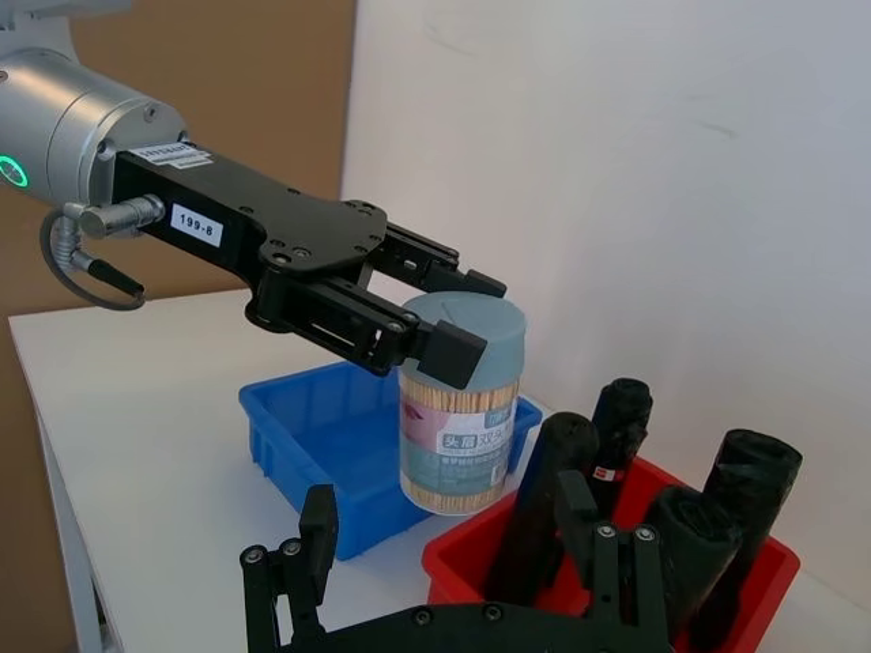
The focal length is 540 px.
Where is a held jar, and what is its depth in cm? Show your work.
Position in the image: (460, 410)
Edges: (400, 399), (514, 409)
Apparent span = sqrt((514 - 400)**2 + (409 - 399)**2) = 114 px
Physical span ~ 4.3 cm
Distance from the camera = focal length * physical span / apparent span = 540 * 4.3 / 114 = 20.4 cm
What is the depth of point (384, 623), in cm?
11.2
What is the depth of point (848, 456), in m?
0.444
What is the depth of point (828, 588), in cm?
47.1
